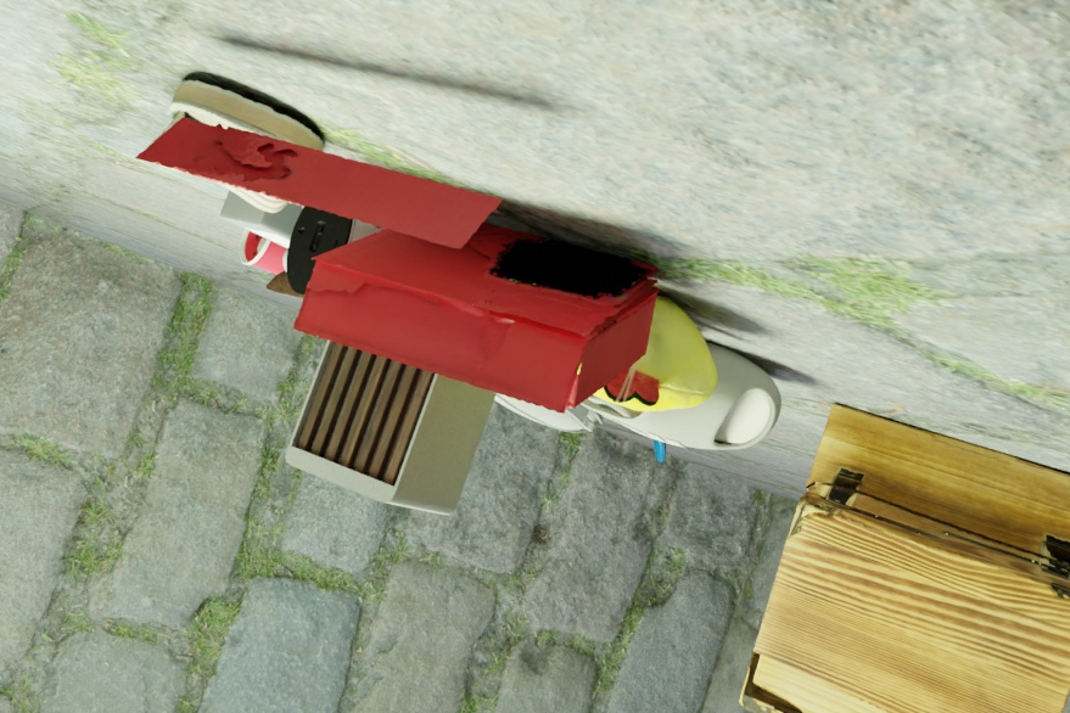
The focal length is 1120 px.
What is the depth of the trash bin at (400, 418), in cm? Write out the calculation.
Edge pixels: (305, 401), (472, 461)
True size across the line of sight ≈ 15.8 cm
Size in the image = sqrt((472 - 305)^2 + (461 - 401)^2) = 177 px
Depth = focal length * true size / size in the image = 1120 * 15.8 / 177 = 100.0 cm
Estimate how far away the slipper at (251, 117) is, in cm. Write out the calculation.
Edge pixels: (200, 72), (318, 150)
True size across the line of sight ≈ 10.3 cm
Size in the image = sqrt((318 - 200)^2 + (150 - 72)^2) = 141 px
Depth = focal length * true size / size in the image = 1120 * 10.3 / 141 = 81.8 cm
